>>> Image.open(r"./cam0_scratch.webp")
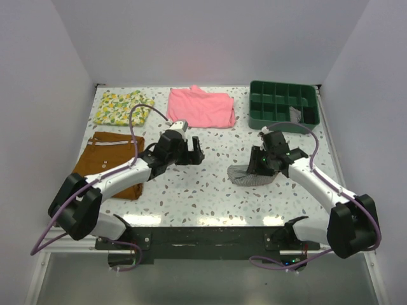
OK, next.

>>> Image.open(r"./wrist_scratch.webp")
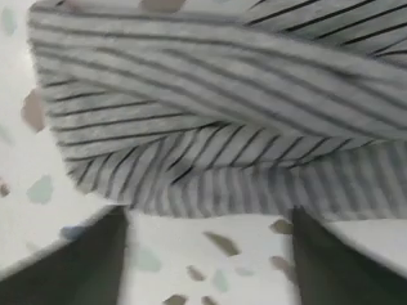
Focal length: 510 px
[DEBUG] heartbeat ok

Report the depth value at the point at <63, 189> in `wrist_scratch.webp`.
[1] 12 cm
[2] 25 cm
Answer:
[2] 25 cm
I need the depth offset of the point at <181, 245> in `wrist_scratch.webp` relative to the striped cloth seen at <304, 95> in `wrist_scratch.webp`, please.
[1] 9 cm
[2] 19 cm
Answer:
[1] 9 cm
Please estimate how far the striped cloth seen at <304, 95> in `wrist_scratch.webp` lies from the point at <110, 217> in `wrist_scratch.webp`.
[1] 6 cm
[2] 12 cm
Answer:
[1] 6 cm
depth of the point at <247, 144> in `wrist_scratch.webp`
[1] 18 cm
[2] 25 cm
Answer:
[1] 18 cm
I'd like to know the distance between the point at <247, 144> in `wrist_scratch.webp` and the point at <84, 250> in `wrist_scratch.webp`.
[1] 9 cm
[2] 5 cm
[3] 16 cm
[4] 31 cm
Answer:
[1] 9 cm
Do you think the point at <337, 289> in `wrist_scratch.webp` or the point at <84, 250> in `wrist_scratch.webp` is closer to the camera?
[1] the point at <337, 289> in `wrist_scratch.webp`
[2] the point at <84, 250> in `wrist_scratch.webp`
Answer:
[1] the point at <337, 289> in `wrist_scratch.webp`
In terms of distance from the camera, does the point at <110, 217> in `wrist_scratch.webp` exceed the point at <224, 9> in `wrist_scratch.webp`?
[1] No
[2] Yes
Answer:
[1] No
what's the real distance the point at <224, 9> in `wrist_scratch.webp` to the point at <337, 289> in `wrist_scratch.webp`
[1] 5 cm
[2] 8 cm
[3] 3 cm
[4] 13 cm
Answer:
[4] 13 cm
